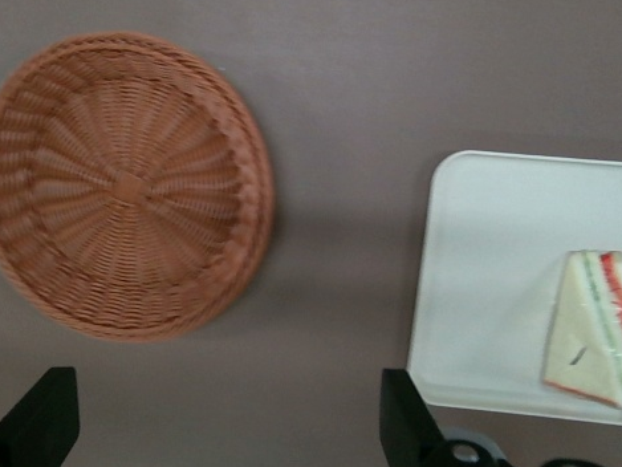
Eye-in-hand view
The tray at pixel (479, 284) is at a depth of 21.0 in.
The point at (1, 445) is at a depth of 4.3 in.
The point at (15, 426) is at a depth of 4.4 in.
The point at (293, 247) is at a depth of 20.9 in.
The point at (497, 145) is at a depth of 19.9 in.
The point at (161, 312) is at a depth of 20.1 in.
